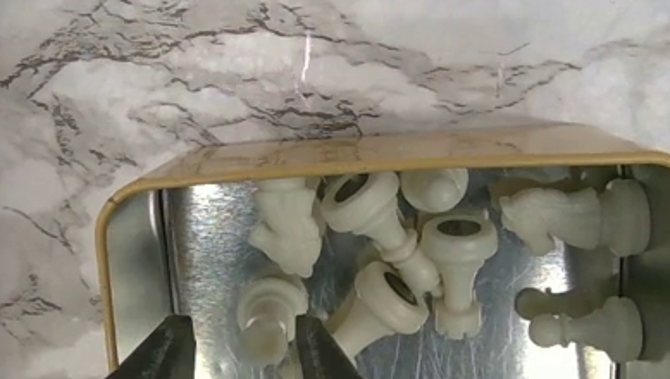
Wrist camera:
The z-distance from the camera to the surface at (2, 323) is 20.2cm.
The distance from the camera to the surface at (378, 76) is 18.6cm.
Of the surface at (316, 345) and the surface at (514, 324), the shallower in depth is the surface at (316, 345).
From the surface at (316, 345) to the surface at (514, 324) it is 8.8cm.
The surface at (479, 360) has a depth from the camera of 19.6cm.
Straight-line distance, the surface at (271, 145) to the surface at (378, 76): 3.2cm.
